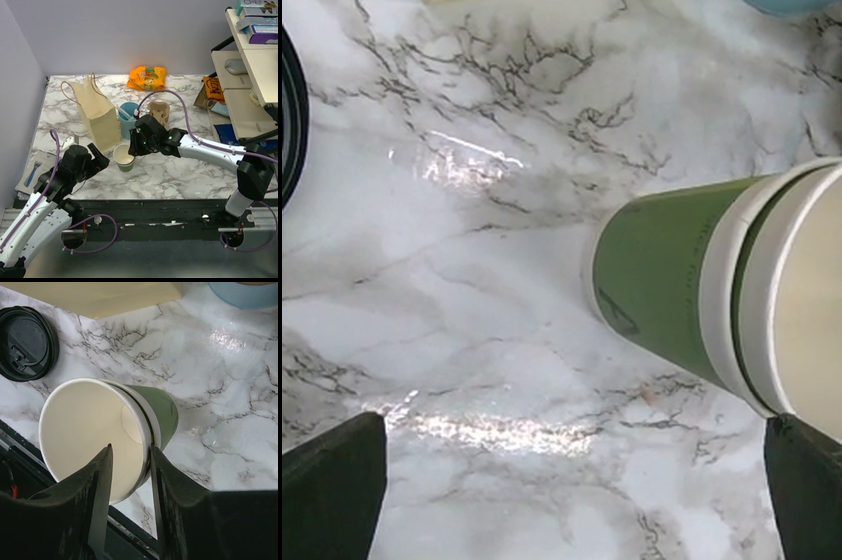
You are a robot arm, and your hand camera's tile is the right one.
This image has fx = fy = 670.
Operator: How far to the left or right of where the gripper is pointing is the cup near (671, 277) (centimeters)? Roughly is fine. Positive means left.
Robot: -3
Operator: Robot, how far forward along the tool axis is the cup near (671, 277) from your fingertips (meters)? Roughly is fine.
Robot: 0.08
